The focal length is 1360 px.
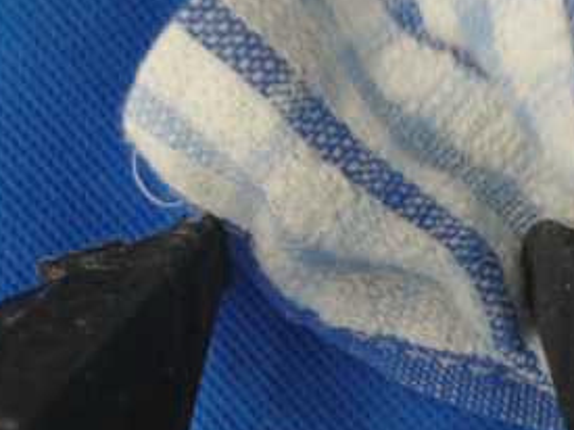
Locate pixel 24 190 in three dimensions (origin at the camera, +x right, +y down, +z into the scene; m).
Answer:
(-0.032, -0.003, 0.170)

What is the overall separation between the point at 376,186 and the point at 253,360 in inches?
1.06

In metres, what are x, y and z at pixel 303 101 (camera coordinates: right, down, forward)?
(0.002, -0.013, 0.159)

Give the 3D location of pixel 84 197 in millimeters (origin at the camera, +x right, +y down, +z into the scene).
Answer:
(-25, -2, 170)

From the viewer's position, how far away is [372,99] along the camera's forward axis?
16.2cm

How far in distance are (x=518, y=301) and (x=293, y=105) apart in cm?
3.6

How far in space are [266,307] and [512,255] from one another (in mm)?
32

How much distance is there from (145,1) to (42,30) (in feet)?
0.04

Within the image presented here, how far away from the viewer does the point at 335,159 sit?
0.16 meters

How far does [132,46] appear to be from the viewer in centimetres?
17.0

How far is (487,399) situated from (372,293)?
0.066ft

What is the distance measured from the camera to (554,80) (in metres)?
0.15

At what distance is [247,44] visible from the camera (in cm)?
15.8

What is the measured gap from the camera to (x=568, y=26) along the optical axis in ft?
0.51

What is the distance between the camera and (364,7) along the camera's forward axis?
16.3cm

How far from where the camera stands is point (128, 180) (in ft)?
0.55

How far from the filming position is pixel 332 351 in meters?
0.16
